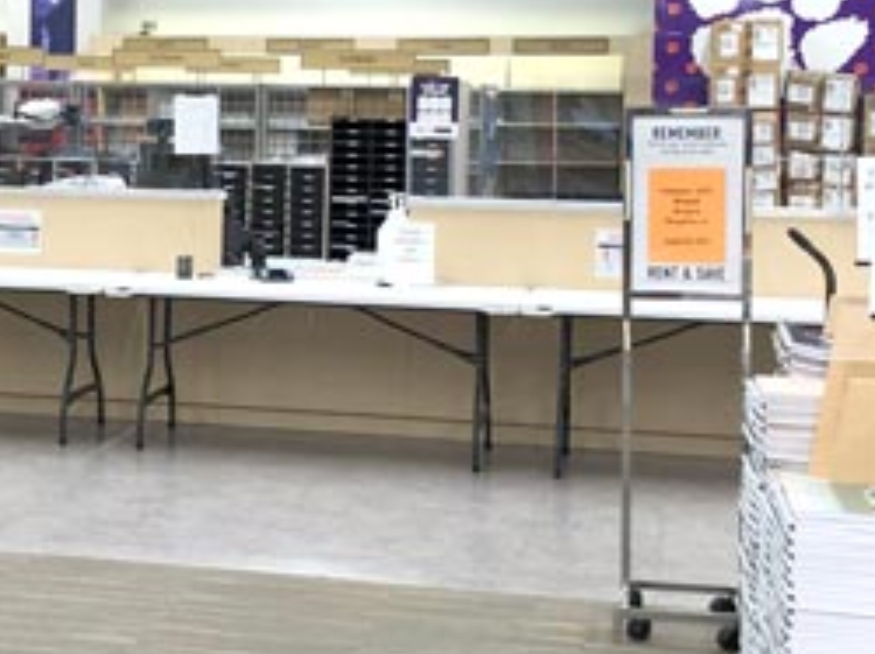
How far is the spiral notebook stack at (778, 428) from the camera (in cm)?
297.3
